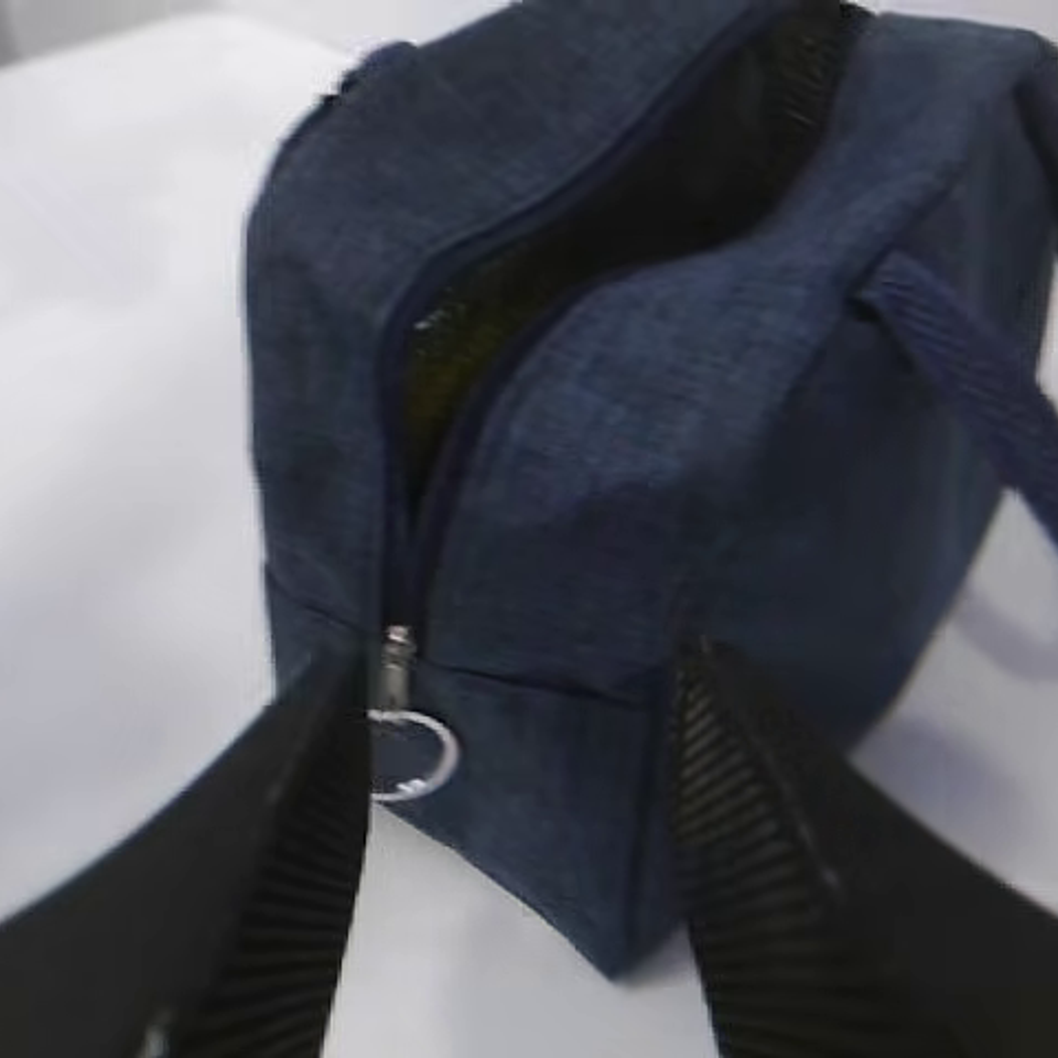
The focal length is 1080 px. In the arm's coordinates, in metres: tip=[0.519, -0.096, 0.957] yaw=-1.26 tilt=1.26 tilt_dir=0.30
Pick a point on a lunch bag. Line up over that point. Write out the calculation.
Lunch bag: pixel (699, 439)
Spot straight below the gripper: below the picture
Offset right in the picture ≈ 0.033 m
Offset up in the picture ≈ 0.070 m
Picture right, in the arm's axes = (cos(yaw), sin(yaw)) = (cos(-1.26), sin(-1.26)) = (0.306, -0.952)
Picture up, in the arm's axes = (-sin(yaw), cos(yaw)) = (0.952, 0.306)
Move = offset right × picture right + offset up × picture up = 0.033 × (0.306, -0.952) + 0.070 × (0.952, 0.306) = (0.077, -0.010) m
Target = tip + move = (0.519, -0.096) + (0.077, -0.010) = (0.596, -0.106) m
Distance to move = √(0.077² + (-0.010)²) = 0.078 m
Lined up already (within 0.02 m)? 0.078 ≥ 0.02, so no
